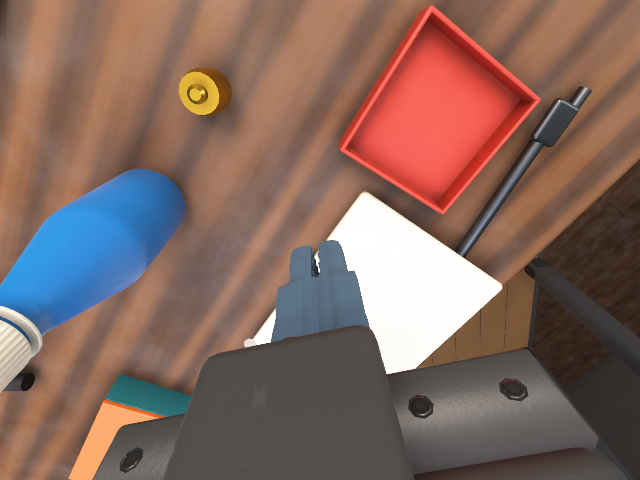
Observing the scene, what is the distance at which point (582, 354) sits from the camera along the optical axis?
56.53 inches

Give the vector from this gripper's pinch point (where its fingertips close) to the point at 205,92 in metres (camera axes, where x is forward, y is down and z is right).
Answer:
(0.014, -0.094, -0.063)

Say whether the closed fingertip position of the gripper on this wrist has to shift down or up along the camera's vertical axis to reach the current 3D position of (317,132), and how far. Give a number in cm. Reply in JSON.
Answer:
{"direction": "up", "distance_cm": 8.6}

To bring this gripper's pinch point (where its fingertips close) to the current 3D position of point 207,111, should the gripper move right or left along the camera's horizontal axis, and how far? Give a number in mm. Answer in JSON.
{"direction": "left", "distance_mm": 65}

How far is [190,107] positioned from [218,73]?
0.028m

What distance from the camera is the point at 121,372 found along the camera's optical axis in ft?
1.035

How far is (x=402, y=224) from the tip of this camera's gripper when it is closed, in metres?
0.101

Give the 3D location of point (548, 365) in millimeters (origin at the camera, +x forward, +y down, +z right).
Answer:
(1462, 583, 1062)

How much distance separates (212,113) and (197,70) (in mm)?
23

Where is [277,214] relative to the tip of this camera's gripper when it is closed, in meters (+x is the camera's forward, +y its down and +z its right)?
(0.083, -0.033, -0.033)

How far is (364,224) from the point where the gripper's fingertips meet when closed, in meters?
0.089

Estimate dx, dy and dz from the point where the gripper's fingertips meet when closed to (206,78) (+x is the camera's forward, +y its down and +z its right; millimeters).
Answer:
(14, -102, -63)

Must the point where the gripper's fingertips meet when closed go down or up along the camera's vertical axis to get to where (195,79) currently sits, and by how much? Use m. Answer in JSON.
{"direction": "up", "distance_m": 0.101}

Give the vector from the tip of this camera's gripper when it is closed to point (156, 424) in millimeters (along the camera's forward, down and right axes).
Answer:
(-86, 29, -38)

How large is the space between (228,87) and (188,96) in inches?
1.17

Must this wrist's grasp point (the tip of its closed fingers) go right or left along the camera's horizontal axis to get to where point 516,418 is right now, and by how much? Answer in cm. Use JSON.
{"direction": "right", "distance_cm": 3.4}

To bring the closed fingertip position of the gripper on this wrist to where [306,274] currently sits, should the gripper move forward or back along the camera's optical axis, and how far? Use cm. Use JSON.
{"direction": "back", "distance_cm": 2.8}

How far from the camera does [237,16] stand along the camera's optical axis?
18.1 cm

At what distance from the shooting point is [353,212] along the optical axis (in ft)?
0.765

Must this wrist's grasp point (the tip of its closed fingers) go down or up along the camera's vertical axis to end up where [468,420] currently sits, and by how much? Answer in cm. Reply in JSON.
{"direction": "down", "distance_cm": 1.9}
